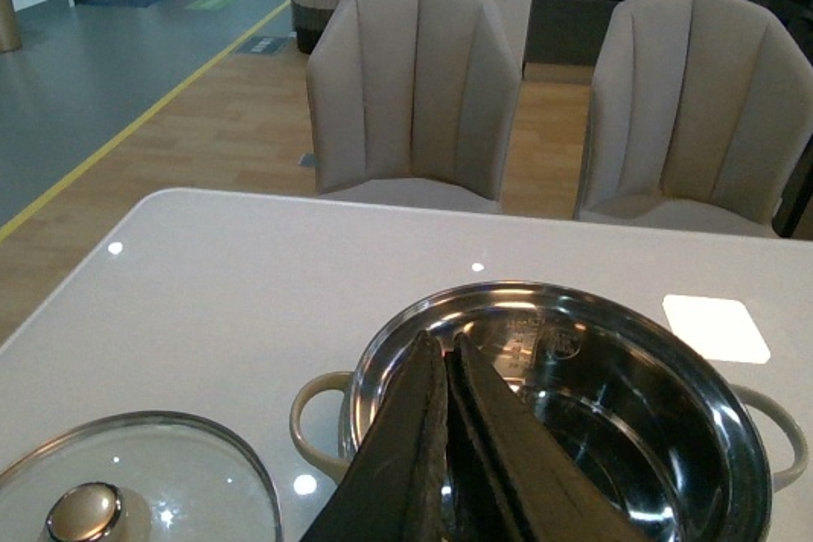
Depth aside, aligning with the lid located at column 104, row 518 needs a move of 184 mm to the left and 279 mm down.
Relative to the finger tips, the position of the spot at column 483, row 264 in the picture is higher.
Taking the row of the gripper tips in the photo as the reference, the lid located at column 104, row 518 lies below it.
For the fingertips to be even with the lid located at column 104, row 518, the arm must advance 157 mm.
